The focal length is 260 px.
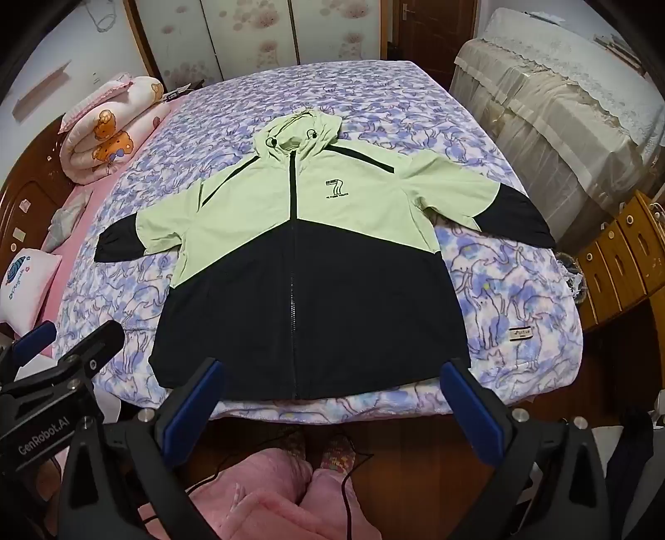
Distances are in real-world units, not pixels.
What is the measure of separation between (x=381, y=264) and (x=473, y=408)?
389 mm

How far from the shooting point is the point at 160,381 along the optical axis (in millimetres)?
375

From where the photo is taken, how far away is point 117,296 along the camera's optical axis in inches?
18.97

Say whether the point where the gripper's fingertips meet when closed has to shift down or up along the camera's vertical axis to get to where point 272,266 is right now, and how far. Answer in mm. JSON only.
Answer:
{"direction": "up", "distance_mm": 74}

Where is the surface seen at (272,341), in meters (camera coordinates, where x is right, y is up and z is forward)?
(-0.099, -0.091, 0.401)

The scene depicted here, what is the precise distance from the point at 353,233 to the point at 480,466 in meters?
1.02

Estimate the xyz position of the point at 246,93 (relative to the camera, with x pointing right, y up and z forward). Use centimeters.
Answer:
(-45.0, 99.6, 98.1)

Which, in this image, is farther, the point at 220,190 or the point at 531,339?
the point at 220,190

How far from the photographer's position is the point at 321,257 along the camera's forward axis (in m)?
0.47

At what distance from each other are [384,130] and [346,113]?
0.18 m

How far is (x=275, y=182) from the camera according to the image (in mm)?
585

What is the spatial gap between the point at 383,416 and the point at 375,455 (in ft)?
1.77

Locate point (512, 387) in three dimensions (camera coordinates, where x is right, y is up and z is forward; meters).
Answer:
(0.328, -0.187, 0.357)

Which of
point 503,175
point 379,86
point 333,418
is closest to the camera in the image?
point 333,418

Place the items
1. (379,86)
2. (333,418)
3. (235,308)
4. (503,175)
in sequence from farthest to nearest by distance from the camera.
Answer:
(379,86), (503,175), (235,308), (333,418)

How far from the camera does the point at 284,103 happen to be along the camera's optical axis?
2.742 ft

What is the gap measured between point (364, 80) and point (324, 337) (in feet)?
3.94

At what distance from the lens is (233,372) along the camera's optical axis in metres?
0.38

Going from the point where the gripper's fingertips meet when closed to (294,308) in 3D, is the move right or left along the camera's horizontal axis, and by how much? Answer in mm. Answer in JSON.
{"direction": "left", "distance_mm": 66}

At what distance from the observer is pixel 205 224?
0.53m

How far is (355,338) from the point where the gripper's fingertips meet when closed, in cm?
27.5

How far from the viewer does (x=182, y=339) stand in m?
0.41

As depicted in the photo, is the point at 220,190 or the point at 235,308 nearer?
the point at 235,308

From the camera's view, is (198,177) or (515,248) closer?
(515,248)

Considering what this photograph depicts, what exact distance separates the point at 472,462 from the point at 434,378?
0.74m

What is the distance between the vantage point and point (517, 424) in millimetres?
59

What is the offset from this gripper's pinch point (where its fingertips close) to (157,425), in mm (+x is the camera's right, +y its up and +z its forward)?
(-61, -11, -68)
